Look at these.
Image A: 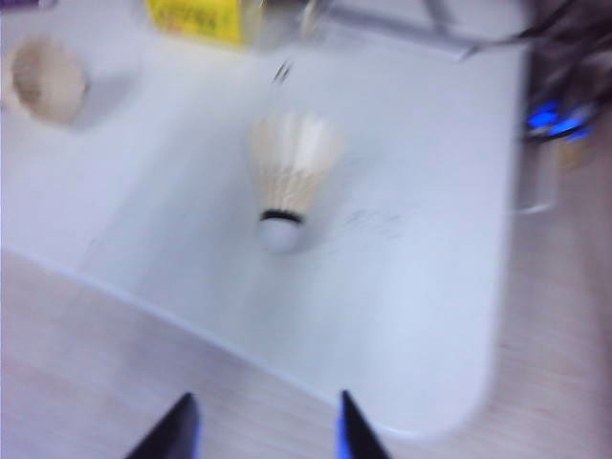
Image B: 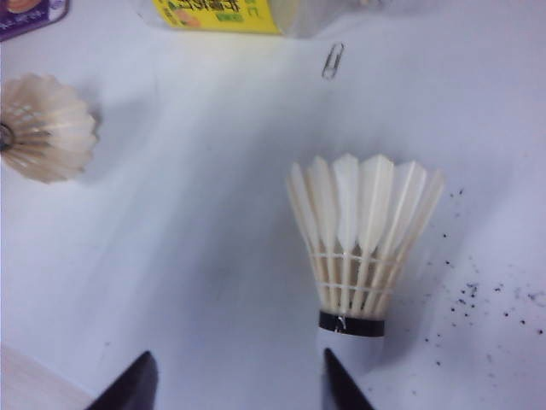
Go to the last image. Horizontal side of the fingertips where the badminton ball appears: left
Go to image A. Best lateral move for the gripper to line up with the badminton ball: left.
